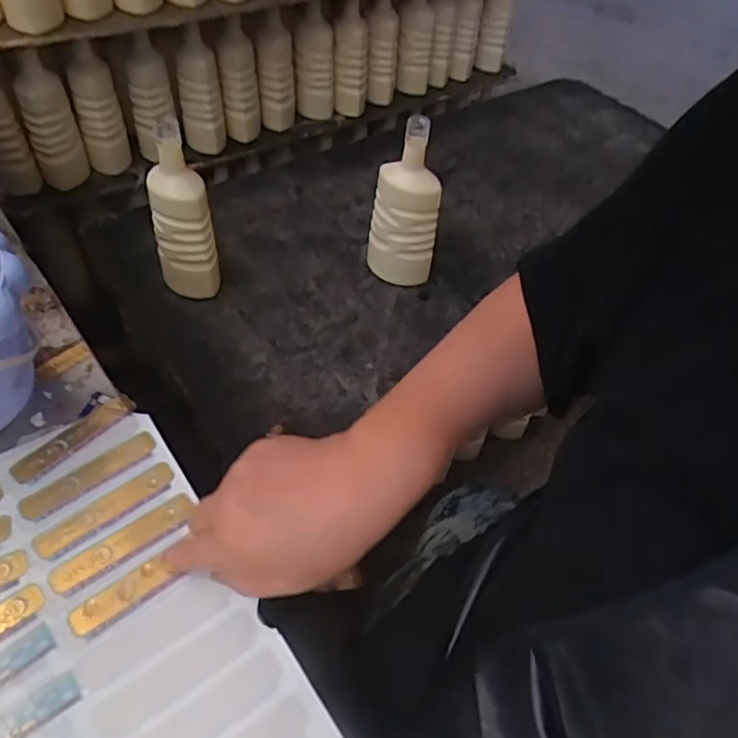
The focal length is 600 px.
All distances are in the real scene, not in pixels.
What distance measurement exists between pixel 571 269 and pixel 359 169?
2.925 feet

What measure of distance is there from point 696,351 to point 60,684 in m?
0.45

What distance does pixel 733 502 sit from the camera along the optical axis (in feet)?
1.41

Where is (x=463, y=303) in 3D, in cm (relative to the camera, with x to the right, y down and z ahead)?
(15.7, -11.0, 99.6)

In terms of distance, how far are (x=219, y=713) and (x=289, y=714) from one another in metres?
0.04

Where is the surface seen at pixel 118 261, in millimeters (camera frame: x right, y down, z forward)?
(-389, -167, 929)

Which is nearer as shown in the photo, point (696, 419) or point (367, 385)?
point (696, 419)

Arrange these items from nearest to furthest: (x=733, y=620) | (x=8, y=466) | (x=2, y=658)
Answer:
(x=733, y=620)
(x=2, y=658)
(x=8, y=466)

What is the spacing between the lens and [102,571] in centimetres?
38.4

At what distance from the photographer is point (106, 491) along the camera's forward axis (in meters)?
0.42

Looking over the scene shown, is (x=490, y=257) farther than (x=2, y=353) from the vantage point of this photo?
Yes

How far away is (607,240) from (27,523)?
417mm

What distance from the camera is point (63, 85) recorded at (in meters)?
0.95

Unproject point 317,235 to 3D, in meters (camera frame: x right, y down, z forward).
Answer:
(-0.092, -0.239, 1.069)

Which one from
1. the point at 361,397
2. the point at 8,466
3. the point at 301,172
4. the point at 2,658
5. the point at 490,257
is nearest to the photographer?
the point at 2,658

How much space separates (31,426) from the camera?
45.1 centimetres

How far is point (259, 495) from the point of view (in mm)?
336

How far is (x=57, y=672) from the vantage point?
1.137ft

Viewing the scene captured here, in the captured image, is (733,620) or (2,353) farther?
(2,353)

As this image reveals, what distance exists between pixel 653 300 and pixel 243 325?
621mm

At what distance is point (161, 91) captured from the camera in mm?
1035

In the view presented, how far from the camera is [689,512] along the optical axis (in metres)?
0.44

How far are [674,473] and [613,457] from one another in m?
0.04
